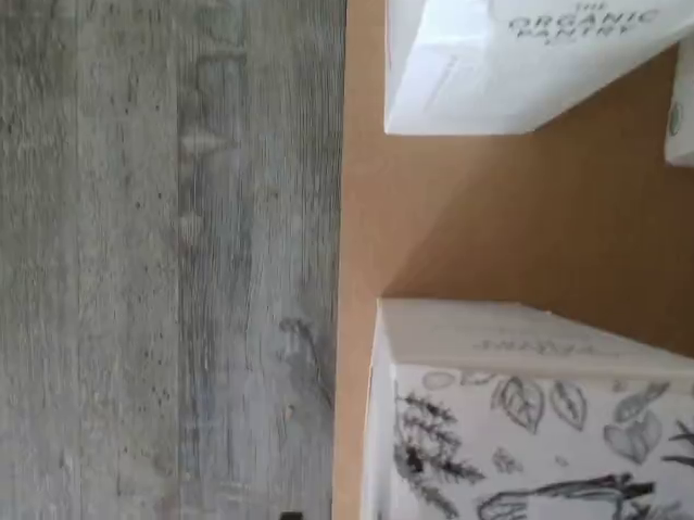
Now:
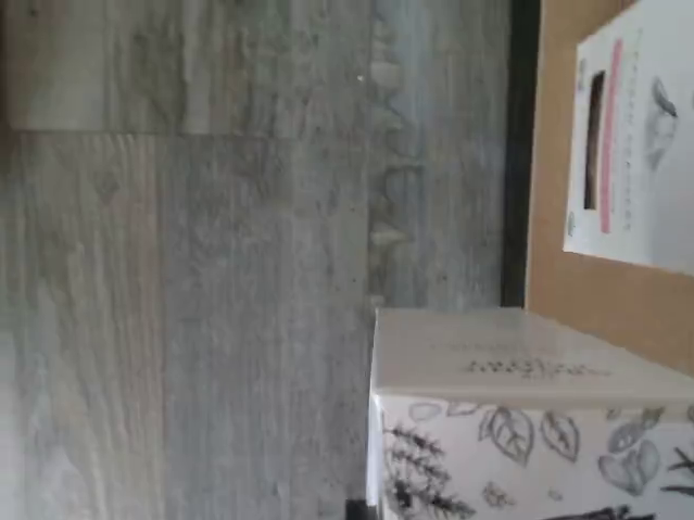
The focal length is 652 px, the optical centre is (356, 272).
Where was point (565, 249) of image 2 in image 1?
[386, 126]
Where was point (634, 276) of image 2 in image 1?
[478, 163]
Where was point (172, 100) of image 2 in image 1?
out of view
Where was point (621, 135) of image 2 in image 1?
out of view
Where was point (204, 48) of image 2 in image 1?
out of view
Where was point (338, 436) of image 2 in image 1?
[141, 394]
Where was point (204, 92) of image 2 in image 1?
out of view
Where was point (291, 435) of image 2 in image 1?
[81, 392]
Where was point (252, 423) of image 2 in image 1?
[31, 376]
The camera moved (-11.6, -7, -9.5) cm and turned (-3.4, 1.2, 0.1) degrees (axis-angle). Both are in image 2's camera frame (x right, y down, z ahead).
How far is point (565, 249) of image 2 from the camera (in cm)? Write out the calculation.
Same point in image 1: (386, 126)
Lens distortion: small
With the camera's turn undone = (386, 126) rotated by (3.4, -1.2, -0.1) degrees = (372, 85)
Shift in x = 372 - 565 = -193 px
Pixels from centre = 372 - 356 = 16 px
Depth = (focal length * move right - pixels from centre * move ahead) / shift = (652 * (-11.6) - 16 * (-9.5)) / (-193) = (-7563.2 - (-152)) / (-193) = -7411.2 / (-193) = 38.4 cm
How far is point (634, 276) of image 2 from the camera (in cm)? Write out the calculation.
Same point in image 1: (478, 163)
Lens distortion: small
With the camera's turn undone = (478, 163) rotated by (3.4, -1.2, -0.1) degrees = (465, 123)
Shift in x = 465 - 634 = -169 px
Pixels from centre = 465 - 356 = 109 px
Depth = (focal length * move right - pixels from centre * move ahead) / shift = (652 * (-11.6) - 109 * (-9.5)) / (-169) = (-7563.2 - (-1035.5)) / (-169) = -6527.7 / (-169) = 38.6 cm
